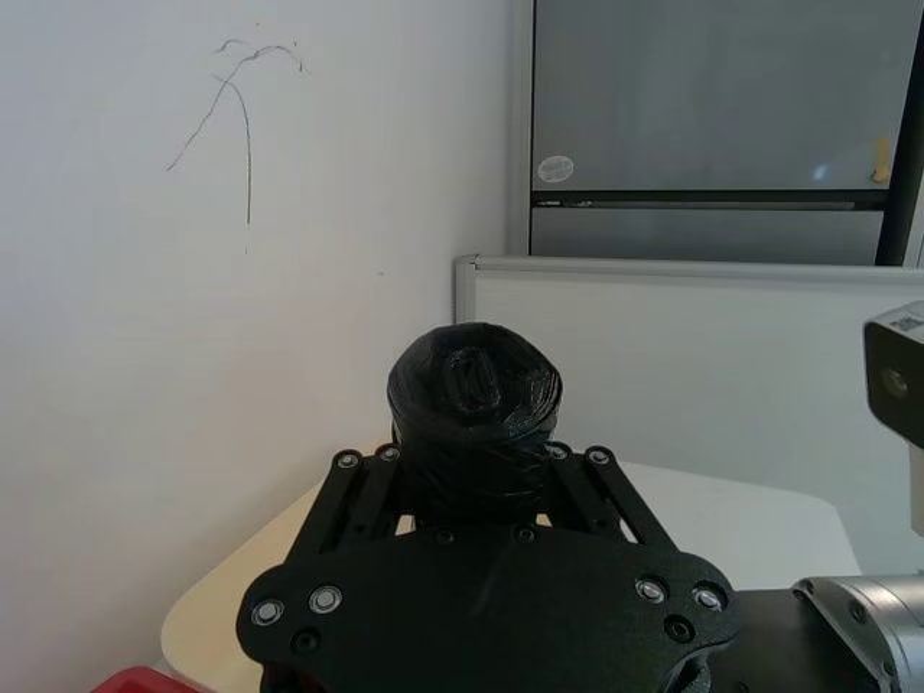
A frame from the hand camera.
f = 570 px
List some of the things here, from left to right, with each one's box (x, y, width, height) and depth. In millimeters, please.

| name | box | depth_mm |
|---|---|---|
| white board | [0, 0, 510, 693] | 454 |
| white board | [456, 257, 468, 316] | 744 |

